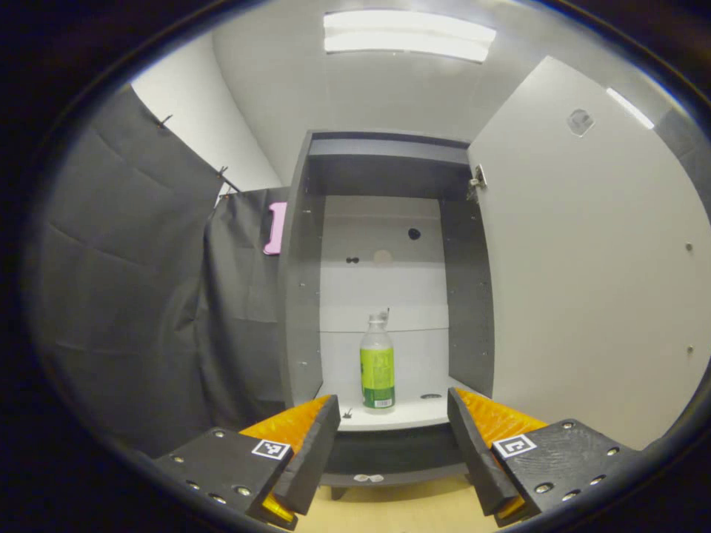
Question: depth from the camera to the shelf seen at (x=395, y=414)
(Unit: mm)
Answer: 371mm

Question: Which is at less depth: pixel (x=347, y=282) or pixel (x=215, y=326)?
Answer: pixel (x=347, y=282)

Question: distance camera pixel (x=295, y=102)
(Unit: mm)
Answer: 1726mm

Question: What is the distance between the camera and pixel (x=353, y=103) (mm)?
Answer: 1760mm

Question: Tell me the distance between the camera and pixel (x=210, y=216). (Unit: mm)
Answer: 1207mm

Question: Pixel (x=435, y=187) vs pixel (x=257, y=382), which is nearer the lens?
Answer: pixel (x=435, y=187)

